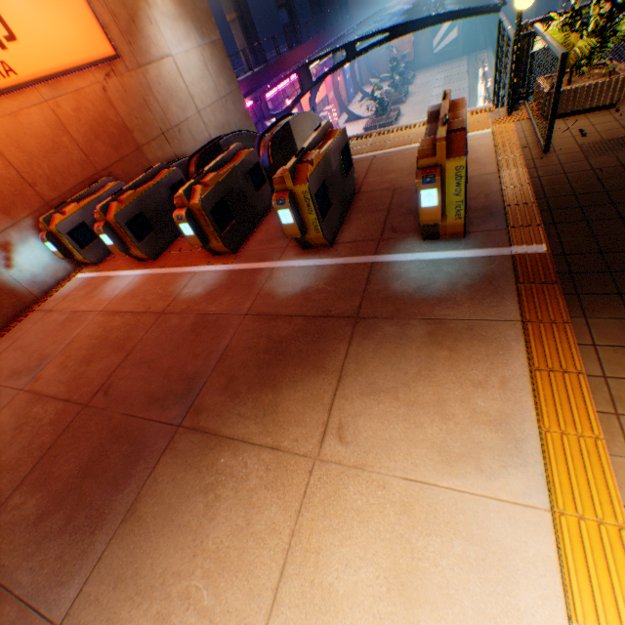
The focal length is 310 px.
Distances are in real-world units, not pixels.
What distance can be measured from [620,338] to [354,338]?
213cm

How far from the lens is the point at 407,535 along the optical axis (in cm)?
196

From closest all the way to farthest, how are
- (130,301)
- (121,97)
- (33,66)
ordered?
(130,301)
(33,66)
(121,97)

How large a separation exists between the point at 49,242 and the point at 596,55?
32.7 feet

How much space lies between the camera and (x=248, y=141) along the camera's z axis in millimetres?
8680

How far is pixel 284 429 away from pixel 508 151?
5.44 metres

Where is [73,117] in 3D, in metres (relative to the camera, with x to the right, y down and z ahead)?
(-5.30, -4.33, 6.94)

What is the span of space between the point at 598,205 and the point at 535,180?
0.95 m

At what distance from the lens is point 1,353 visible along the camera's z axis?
532 cm

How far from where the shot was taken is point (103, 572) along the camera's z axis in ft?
7.69

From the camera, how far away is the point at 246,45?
34.8 metres

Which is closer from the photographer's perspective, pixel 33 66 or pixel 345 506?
pixel 345 506

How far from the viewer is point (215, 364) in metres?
3.57

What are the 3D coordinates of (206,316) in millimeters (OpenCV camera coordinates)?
(-1452, 60, 4281)

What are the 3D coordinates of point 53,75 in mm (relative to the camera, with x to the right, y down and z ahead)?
(-5318, -4858, 6410)

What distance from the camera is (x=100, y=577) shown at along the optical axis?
91.6 inches

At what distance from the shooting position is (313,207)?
402 cm

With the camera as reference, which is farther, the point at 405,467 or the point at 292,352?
the point at 292,352

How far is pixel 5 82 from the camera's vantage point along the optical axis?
5738mm

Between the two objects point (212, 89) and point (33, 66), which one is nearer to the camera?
point (33, 66)

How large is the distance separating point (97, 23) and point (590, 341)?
35.9ft

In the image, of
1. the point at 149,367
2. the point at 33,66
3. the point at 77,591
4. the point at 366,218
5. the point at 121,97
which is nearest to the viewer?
the point at 77,591

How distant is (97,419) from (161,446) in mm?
1108
